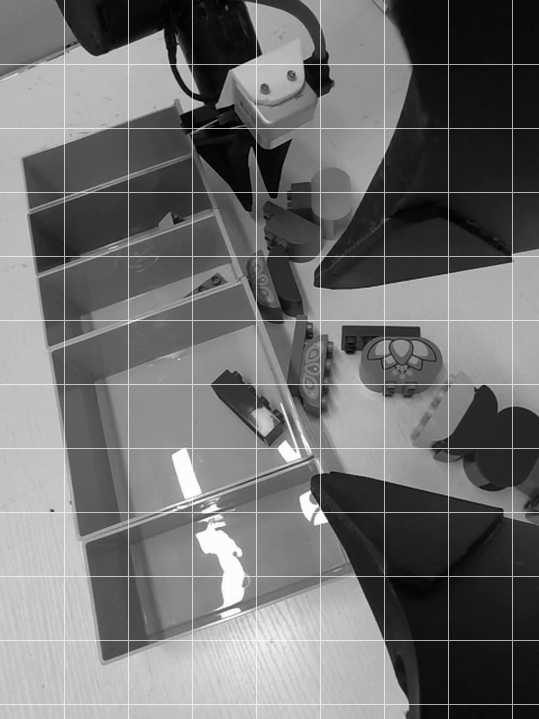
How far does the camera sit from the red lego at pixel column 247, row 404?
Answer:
35.2 centimeters
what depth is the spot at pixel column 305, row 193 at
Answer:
42.5 centimeters
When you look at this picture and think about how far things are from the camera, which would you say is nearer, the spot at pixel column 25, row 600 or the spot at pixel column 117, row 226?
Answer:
The spot at pixel column 25, row 600
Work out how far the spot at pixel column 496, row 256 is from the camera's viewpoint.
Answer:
10.4 centimeters
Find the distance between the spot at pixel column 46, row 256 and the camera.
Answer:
41.4 centimeters
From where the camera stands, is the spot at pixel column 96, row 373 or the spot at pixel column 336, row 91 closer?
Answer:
The spot at pixel column 96, row 373
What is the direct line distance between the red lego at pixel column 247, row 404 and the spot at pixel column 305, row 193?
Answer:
21.7 centimeters
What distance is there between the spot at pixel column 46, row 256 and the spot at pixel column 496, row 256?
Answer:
41.7 centimeters
